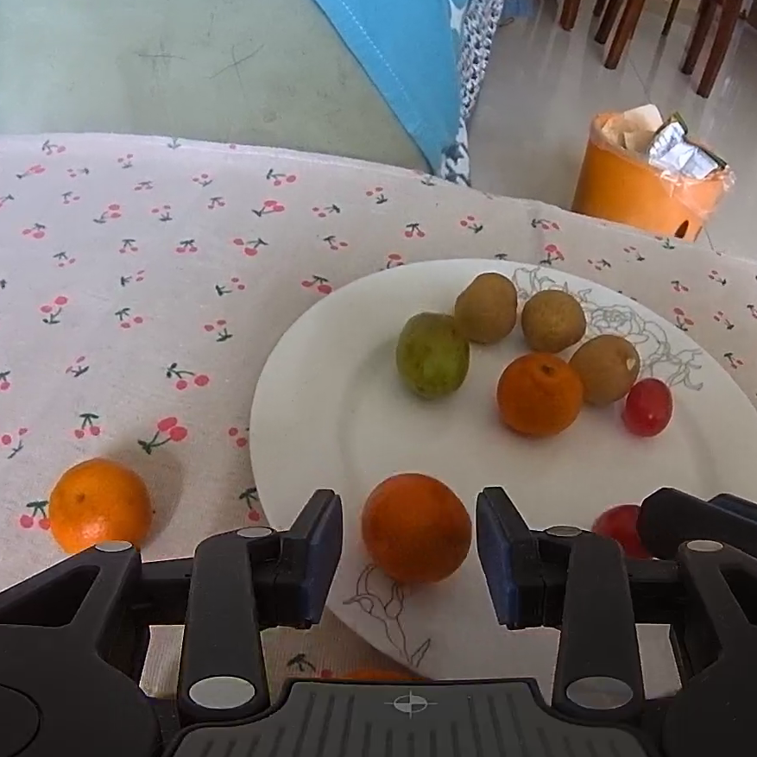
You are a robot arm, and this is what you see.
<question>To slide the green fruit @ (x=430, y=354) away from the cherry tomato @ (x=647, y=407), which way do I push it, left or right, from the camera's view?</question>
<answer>left</answer>
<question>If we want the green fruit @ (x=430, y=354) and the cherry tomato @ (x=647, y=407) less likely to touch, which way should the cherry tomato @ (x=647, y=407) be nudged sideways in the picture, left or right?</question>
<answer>right</answer>
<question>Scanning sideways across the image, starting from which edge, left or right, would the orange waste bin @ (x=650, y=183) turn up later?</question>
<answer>left</answer>
